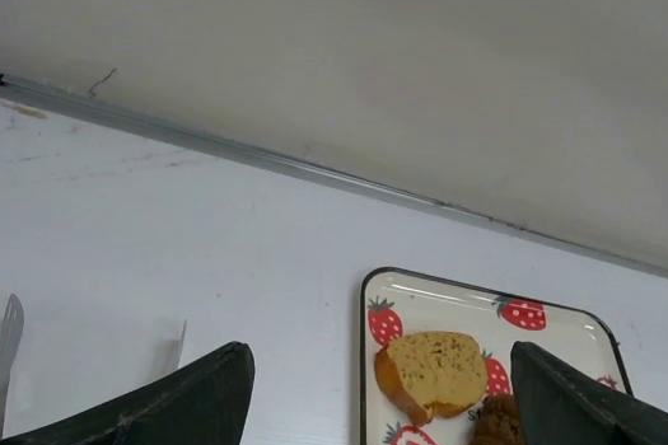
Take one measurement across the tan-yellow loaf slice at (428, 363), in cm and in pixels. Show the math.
Physical size: about 8.7 cm
Edges: (420, 333), (443, 416)
Size in the image = sqrt((443 - 420)^2 + (416 - 333)^2) = 86 px
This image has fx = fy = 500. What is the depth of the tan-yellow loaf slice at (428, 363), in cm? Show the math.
Distance from the camera = focal length * physical size / size in the image = 500 * 8.7 / 86 = 50.6 cm
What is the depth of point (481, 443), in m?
0.471
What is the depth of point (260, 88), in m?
0.556
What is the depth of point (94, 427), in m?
0.082
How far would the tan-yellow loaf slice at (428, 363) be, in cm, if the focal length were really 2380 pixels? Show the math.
Distance from the camera = focal length * physical size / size in the image = 2380 * 8.7 / 86 = 240.8 cm
